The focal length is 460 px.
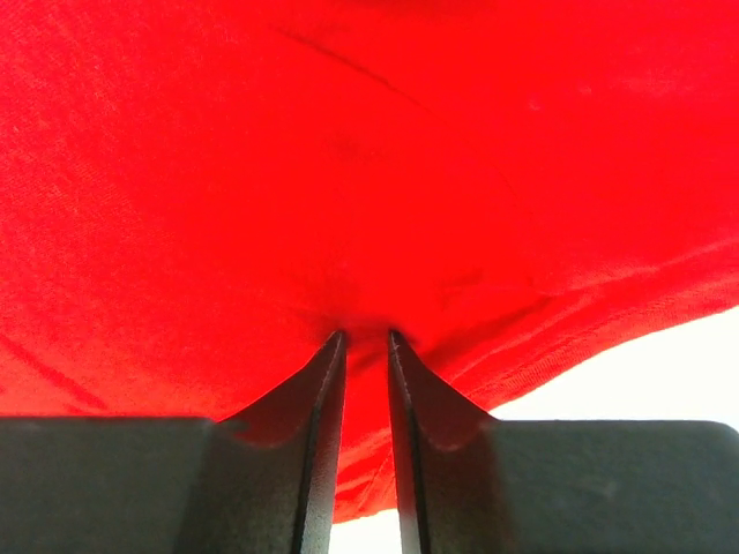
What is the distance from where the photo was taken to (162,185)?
117 mm

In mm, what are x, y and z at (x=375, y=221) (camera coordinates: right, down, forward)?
(2, -17, 124)

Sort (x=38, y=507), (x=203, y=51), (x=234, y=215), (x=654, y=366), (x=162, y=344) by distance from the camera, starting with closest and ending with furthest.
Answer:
(x=38, y=507), (x=203, y=51), (x=234, y=215), (x=162, y=344), (x=654, y=366)

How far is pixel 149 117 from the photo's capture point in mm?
107

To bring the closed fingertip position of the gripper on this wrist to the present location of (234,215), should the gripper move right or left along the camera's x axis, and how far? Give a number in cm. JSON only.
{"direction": "left", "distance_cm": 3.5}

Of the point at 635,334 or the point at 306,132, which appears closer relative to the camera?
the point at 306,132

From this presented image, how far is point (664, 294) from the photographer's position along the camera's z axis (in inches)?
5.42

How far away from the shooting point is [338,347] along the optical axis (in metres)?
0.12

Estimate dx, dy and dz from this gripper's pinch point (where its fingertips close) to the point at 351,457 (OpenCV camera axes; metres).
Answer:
(-0.006, 0.049, 0.027)

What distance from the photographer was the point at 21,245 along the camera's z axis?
4.88 inches

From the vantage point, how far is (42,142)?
4.27 inches

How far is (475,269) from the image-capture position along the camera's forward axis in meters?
0.13

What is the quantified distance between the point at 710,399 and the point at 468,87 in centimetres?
17.1

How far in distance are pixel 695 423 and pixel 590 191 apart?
0.10m

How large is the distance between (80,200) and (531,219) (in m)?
0.12

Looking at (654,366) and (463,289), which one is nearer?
(463,289)

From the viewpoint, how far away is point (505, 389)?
0.525 feet

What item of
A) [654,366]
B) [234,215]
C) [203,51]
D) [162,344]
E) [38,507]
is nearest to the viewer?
[38,507]

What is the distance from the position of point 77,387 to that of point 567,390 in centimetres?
18.0

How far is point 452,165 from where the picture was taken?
0.12m

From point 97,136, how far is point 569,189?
12.0cm

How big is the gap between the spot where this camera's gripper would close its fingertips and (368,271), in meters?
0.03

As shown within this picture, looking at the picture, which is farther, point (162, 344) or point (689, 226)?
point (162, 344)

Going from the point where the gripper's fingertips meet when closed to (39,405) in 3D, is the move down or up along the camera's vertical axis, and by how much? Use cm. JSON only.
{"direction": "down", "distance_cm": 2.4}

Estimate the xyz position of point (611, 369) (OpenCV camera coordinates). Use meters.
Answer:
(0.092, 0.033, 0.171)

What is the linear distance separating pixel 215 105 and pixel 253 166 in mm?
17

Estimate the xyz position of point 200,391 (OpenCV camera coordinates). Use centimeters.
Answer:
(-6.0, 3.9, 16.1)
